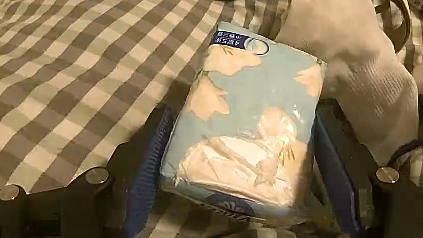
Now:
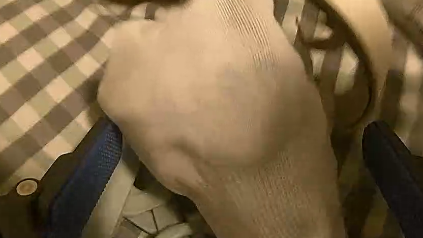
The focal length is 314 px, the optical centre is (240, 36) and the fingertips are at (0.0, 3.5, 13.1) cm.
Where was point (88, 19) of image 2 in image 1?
[216, 7]
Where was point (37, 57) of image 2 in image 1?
[202, 33]
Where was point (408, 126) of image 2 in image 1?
[420, 52]
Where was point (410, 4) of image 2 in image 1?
out of view
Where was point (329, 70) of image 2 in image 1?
[384, 19]
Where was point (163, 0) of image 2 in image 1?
out of view
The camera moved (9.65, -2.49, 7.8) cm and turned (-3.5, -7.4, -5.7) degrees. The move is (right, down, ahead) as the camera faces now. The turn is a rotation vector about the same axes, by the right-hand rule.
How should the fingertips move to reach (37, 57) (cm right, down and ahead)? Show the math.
In image 1: (202, 33)
Lens distortion: too large to triangulate
Depth by eye ≈ 12.2 cm
Right of the camera ≈ -9.3 cm
Down from the camera ≈ 1.0 cm
Offset = (right, down, depth) - fingertips = (-9.3, 1.0, 12.2) - (0.0, 3.5, 13.1) = (-9.3, -2.5, -0.9) cm
Would closing now pinch that exact spot? no
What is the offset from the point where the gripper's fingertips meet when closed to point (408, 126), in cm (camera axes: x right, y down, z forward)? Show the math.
In image 1: (420, 52)
Lens distortion: noticeable, but triangulation still works here
With the camera's turn undone = (420, 52) rotated by (3.5, 7.4, 5.7) degrees = (476, 55)
Shift in y = 55 - 126 = -71 px
Pixels from centre = 55 - 36 = 19 px
Depth = (focal length * move down - pixels from centre * move ahead) / shift = (314 * (-2.49) - 19 * 7.8) / (-71) = (-781.86 - 148.2) / (-71) = -930.06 / (-71) = 13.1 cm
Right of the camera ≈ 8.1 cm
Down from the camera ≈ 4.3 cm
Offset = (right, down, depth) - fingertips = (8.1, 4.3, 13.1) - (0.0, 3.5, 13.1) = (8.1, 0.8, 0.0) cm
Would closing now pinch that exact spot? no
